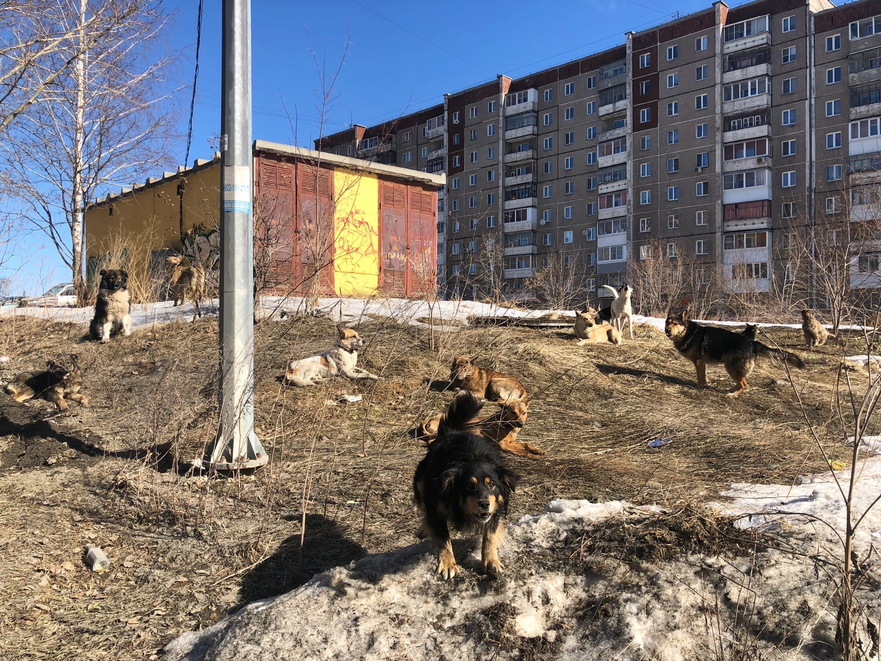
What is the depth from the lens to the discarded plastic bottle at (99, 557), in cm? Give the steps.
Edge pixels: (85, 545), (105, 571)
Real span parallel to the image plane ≈ 19.8 cm
Span in pixels = √((105 - 85)² + (571 - 545)²) = 33 px
Focal length ≈ 580 px
Distance = focal length × real span / span in pixels = 580 × 19.8 / 33 = 348.0 cm
